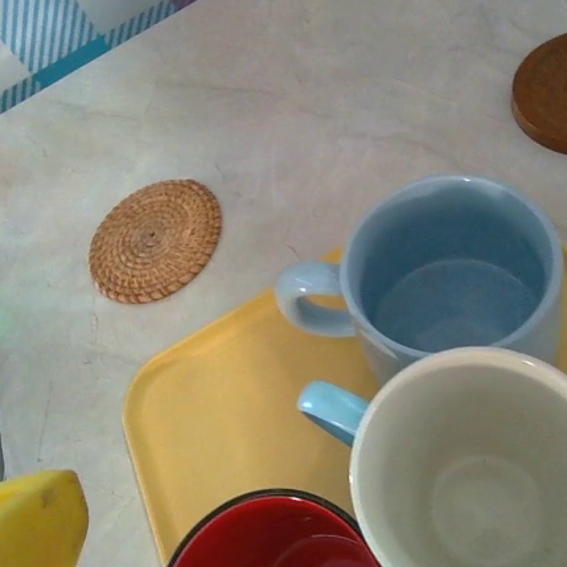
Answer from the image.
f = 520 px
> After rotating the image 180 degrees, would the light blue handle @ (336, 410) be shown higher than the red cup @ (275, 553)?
no
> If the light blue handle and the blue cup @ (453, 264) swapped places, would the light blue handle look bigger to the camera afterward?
no
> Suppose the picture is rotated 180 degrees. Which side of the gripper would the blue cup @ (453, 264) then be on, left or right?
left
